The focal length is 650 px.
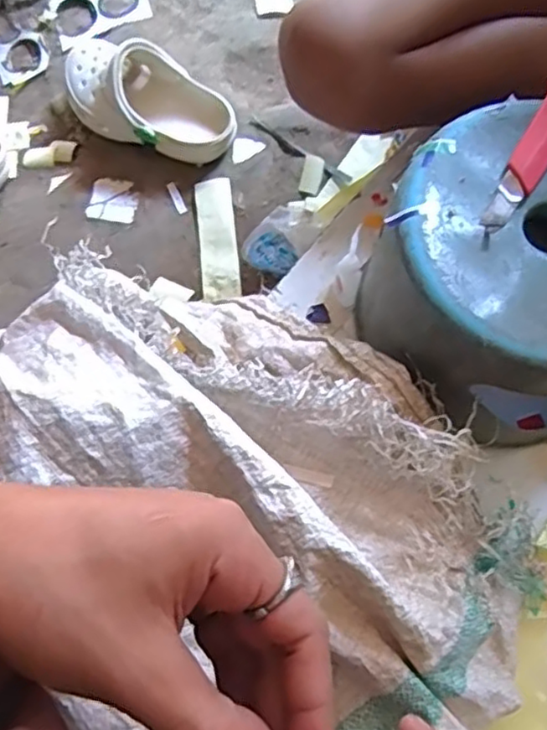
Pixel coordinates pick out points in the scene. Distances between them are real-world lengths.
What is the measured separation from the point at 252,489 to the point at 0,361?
235mm

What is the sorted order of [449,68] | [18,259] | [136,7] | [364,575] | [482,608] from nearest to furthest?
[364,575] < [482,608] < [449,68] < [18,259] < [136,7]

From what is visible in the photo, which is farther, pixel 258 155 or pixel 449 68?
pixel 258 155

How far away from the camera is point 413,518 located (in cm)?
47.2

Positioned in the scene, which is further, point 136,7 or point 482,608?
point 136,7

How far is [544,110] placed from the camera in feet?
1.609

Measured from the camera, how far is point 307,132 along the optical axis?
2.668 ft

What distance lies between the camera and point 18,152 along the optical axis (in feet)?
2.894

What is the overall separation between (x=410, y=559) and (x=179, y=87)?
0.630 metres

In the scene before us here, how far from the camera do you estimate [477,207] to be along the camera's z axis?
1.566 feet

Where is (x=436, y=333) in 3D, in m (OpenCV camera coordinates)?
(0.115, -0.022, 0.458)

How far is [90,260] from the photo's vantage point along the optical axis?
0.551 m

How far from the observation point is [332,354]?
0.525 m

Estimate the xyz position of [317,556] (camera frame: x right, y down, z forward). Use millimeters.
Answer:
(28, 124, 419)

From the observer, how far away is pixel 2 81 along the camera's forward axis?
923 millimetres

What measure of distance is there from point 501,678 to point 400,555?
116mm

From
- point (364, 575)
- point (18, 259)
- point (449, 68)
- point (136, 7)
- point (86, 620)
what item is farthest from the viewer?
point (136, 7)

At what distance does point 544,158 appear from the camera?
482 millimetres

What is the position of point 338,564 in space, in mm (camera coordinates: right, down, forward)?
(42, 129, 420)

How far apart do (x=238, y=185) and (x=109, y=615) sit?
67.5 centimetres

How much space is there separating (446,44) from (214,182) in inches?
12.69

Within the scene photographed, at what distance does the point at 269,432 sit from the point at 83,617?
30.6 cm

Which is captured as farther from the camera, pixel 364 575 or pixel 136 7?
pixel 136 7
